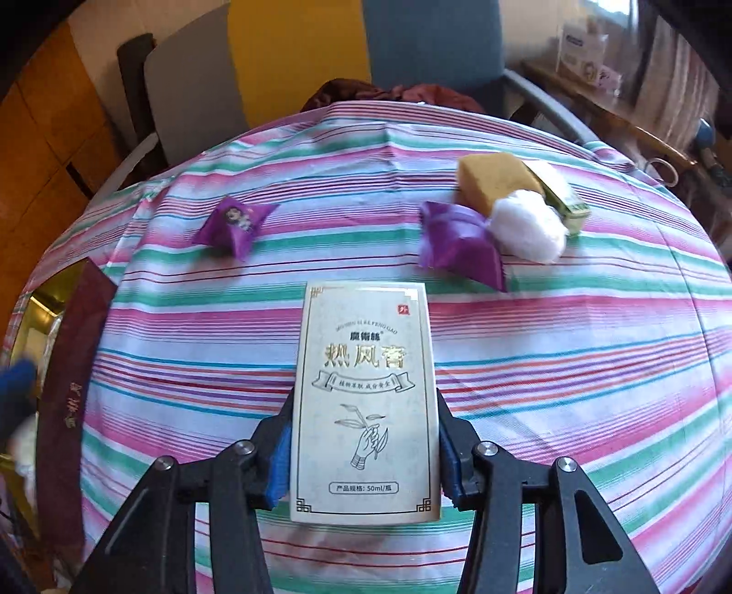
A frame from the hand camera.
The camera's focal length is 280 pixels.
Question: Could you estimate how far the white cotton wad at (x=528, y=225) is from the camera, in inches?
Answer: 4.9 in

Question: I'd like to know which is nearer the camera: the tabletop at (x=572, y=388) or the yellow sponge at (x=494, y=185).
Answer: the tabletop

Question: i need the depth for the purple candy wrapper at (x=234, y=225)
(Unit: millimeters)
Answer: 175 mm

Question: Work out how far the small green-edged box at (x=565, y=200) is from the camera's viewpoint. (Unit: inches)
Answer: 6.0 in

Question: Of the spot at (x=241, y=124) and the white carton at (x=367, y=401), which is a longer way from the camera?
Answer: the spot at (x=241, y=124)

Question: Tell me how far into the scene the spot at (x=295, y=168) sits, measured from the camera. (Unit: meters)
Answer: 0.241 m

